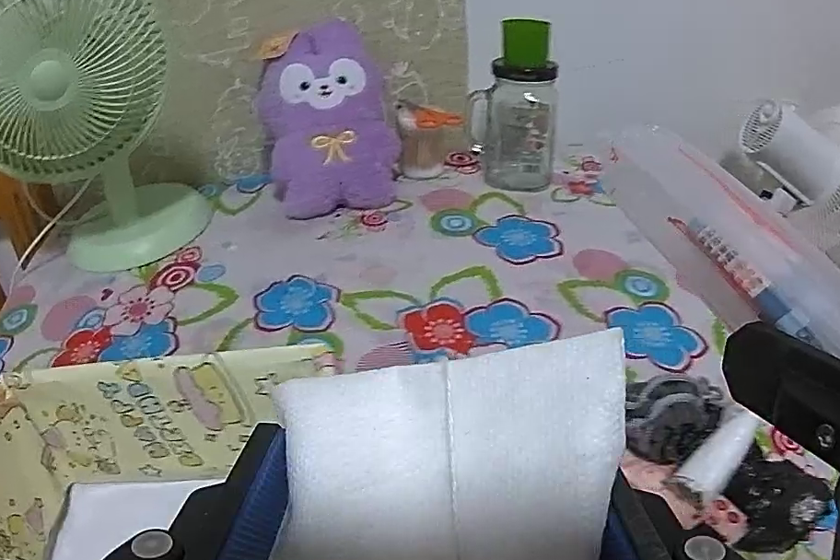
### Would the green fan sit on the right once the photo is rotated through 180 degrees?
yes

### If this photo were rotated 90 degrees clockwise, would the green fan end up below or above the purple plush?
above

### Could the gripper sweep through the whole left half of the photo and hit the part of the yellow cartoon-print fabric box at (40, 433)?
yes

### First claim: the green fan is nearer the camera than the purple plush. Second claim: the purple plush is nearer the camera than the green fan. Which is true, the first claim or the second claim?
the first claim

